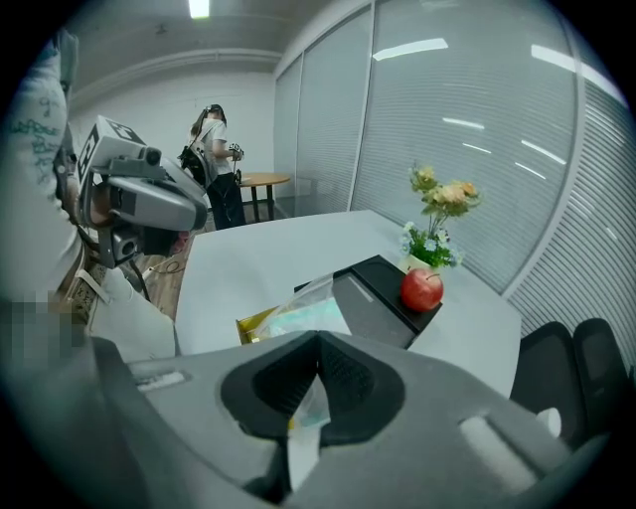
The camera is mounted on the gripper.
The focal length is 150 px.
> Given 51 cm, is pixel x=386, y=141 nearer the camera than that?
no
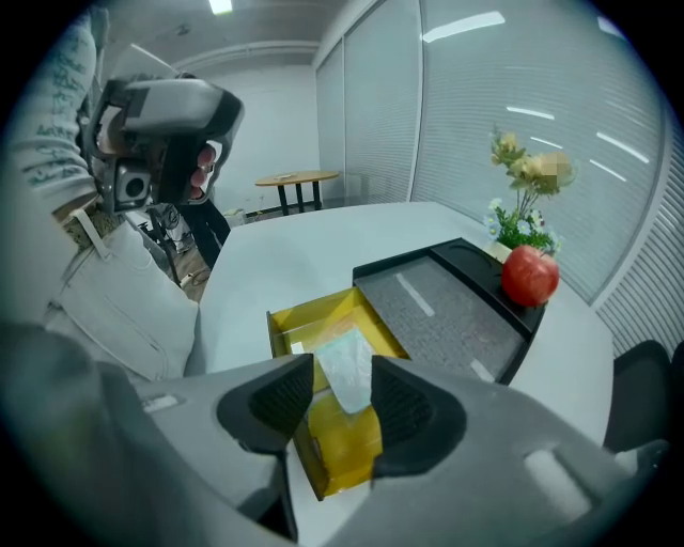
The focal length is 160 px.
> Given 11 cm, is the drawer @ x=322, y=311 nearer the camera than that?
no
